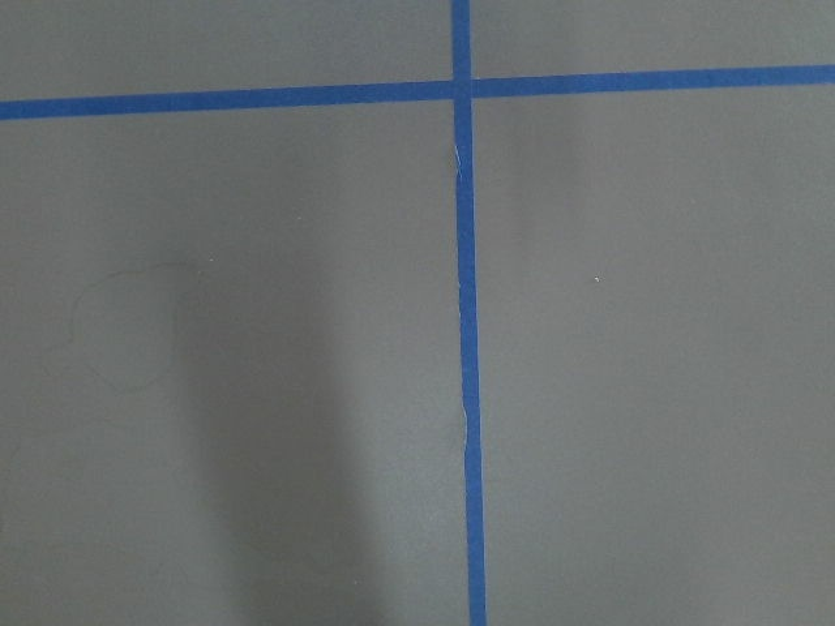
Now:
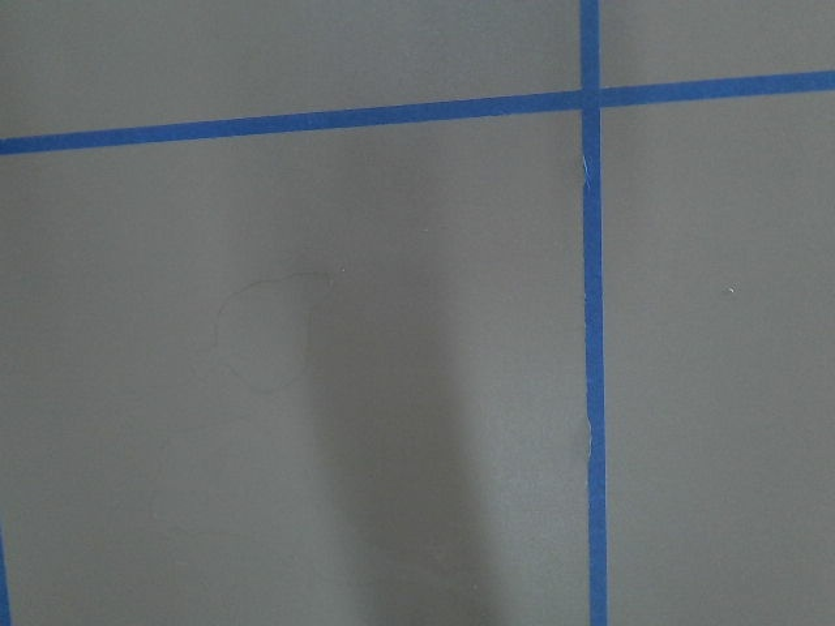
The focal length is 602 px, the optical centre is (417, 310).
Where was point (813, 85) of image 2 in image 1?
[669, 84]
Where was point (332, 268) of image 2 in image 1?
[199, 257]
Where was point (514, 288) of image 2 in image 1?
[390, 279]
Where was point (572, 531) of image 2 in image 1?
[450, 520]
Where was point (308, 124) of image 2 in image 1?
[171, 105]
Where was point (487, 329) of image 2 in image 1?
[363, 320]
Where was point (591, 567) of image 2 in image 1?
[469, 555]
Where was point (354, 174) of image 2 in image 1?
[221, 158]
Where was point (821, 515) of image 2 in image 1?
[680, 493]
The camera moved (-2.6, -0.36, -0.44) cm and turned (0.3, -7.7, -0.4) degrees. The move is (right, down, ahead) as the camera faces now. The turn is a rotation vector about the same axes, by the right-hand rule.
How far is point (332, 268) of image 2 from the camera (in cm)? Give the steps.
Same point in image 1: (199, 257)
Lens distortion: small
With the camera's turn undone = (199, 257) rotated by (-0.3, 7.7, 0.4) degrees = (287, 261)
Parallax in x = 287 - 332 = -45 px
Pixels from centre = 287 - 417 = -130 px
Depth = (focal length · move right - pixels from centre · move ahead) / parallax = (602 · (-2.6) - (-130) · (-0.44)) / (-45) = (-1565.2 - 57.2) / (-45) = -1622.4 / (-45) = 36.1 cm
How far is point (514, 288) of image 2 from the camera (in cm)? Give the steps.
Same point in image 1: (390, 279)
Lens distortion: small
With the camera's turn undone = (390, 279) rotated by (-0.3, 7.7, 0.4) degrees = (471, 282)
Parallax in x = 471 - 514 = -43 px
Pixels from centre = 471 - 417 = 54 px
Depth = (focal length · move right - pixels from centre · move ahead) / parallax = (602 · (-2.6) - 54 · (-0.44)) / (-43) = (-1565.2 - (-23.76)) / (-43) = -1541.44 / (-43) = 35.8 cm
